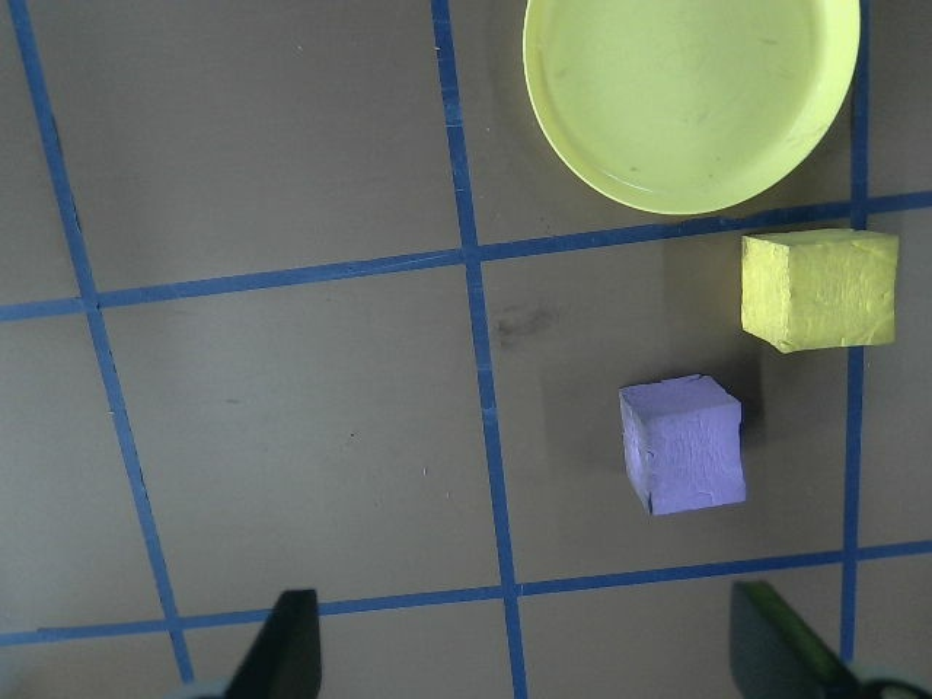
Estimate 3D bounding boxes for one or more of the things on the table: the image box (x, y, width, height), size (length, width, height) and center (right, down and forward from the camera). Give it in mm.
- yellow cube: [741, 229, 158, 123], [64, 61, 60], [199, -39, 388] mm
- purple cube: [619, 374, 127, 140], [64, 61, 62], [129, 54, 413] mm

